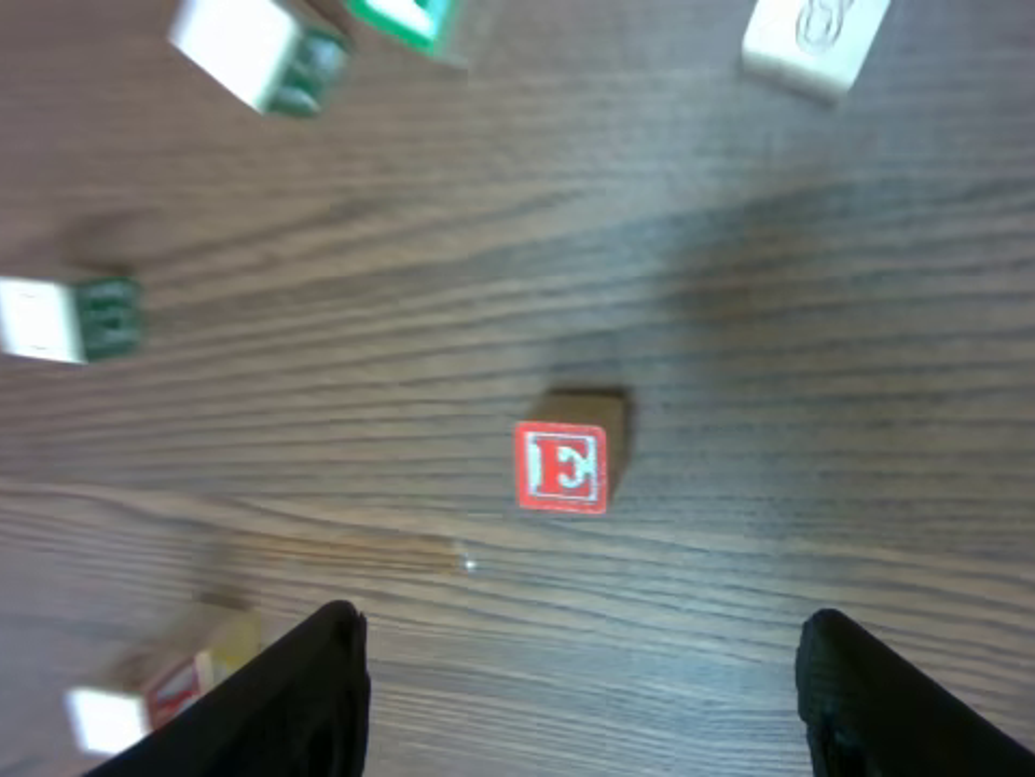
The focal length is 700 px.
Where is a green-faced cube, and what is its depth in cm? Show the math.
Position in the image: (61, 322)
Edge pixels: (63, 361), (65, 283)
Size in pixels = √((65 - 63)² + (361 - 283)²) = 78 px
Physical size ≈ 2.8 cm
Distance from the camera = focal length · physical size / size in pixels = 700 · 2.8 / 78 = 25.1 cm
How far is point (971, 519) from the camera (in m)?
0.227
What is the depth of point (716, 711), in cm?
27.1
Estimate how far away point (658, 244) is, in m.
0.223
